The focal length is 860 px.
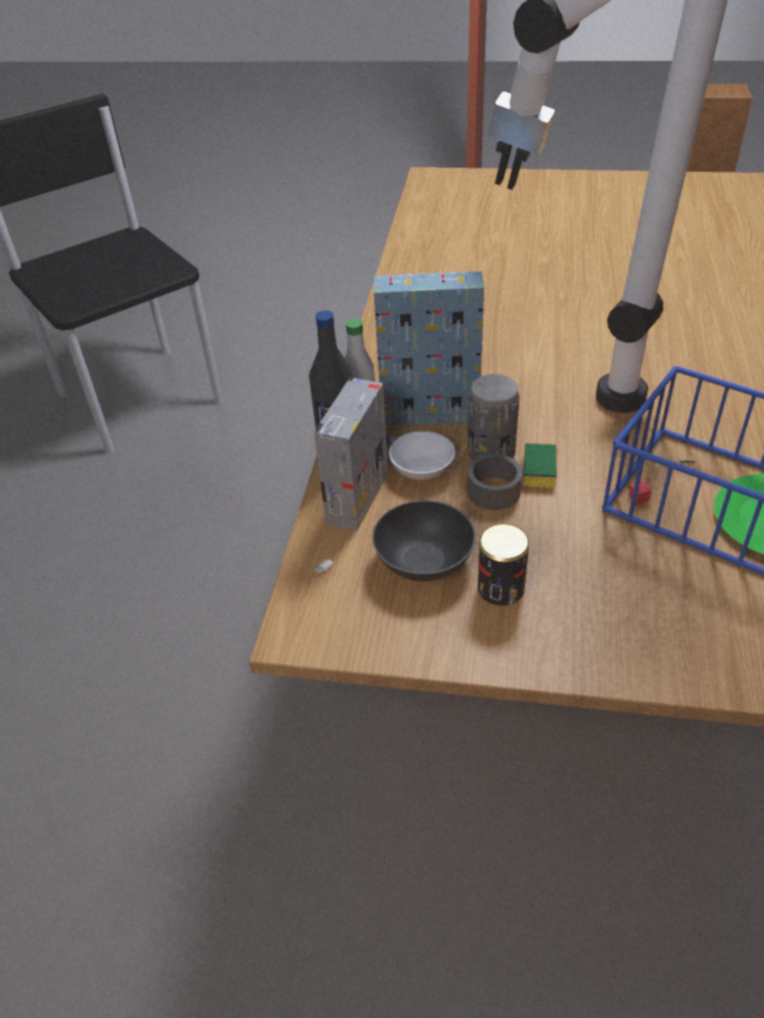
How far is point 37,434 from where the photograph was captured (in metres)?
2.707

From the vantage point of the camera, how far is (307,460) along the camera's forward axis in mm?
2554

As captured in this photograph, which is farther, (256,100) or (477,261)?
(256,100)

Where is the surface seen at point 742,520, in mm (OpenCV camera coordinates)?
(600, 19, 1438)

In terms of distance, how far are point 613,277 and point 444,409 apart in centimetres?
68.4

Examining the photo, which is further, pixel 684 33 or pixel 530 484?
pixel 530 484

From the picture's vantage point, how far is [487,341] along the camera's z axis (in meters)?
1.870

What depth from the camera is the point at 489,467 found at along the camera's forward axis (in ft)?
5.031

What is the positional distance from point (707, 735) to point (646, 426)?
2.448ft

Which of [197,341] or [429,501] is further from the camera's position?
[197,341]

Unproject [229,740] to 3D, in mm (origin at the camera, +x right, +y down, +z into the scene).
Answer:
(-333, 504, 1882)

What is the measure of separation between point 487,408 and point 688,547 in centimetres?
40.3

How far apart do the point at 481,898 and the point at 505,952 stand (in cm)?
10.3

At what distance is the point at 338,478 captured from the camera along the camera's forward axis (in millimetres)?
1396

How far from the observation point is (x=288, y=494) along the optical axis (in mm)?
2450

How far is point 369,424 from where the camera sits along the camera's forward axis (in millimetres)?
1409

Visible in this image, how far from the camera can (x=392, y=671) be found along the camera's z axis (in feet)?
4.119
